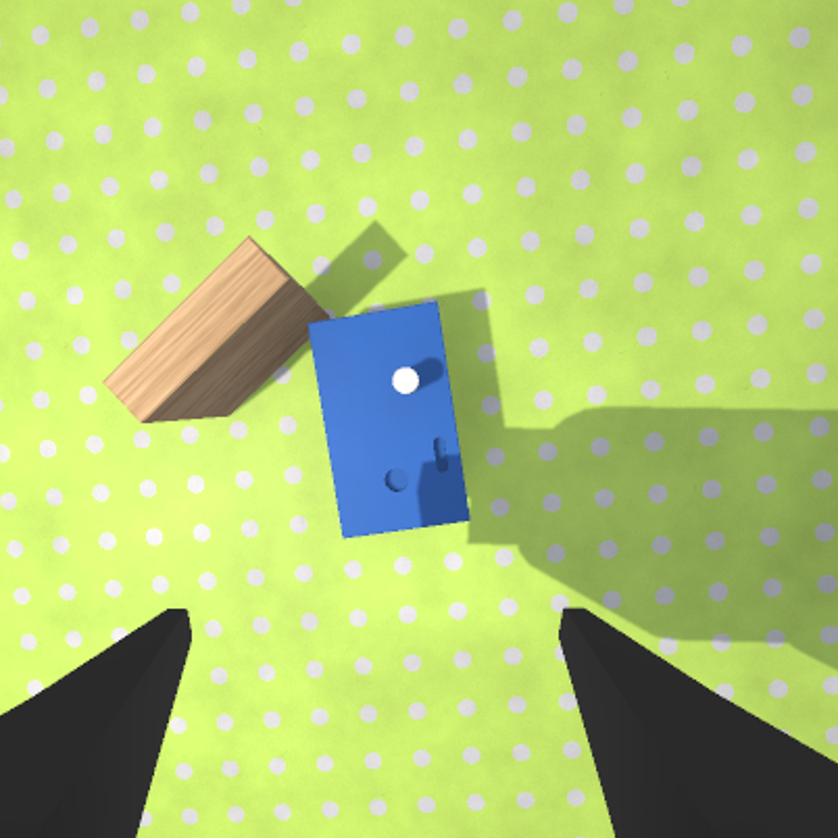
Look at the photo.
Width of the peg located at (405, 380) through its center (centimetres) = 1.0
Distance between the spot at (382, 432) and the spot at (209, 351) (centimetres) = 8.0
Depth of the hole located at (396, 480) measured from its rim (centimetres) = 0.4
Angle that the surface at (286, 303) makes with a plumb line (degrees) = 0
